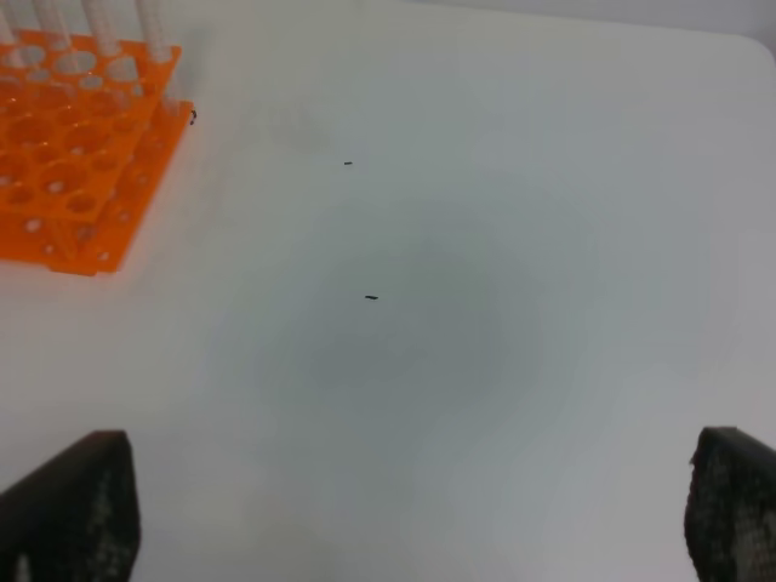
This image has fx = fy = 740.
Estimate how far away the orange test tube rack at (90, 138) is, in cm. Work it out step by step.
Real size ≈ 15.1 cm
Edges: (95, 44), (95, 273)
Apparent size = 273 - 44 = 229 px
Depth = focal length * real size / apparent size = 740 * 15.1 / 229 = 48.8 cm
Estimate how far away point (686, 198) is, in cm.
52.2
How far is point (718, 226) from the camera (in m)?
0.506
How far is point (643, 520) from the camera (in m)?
0.375
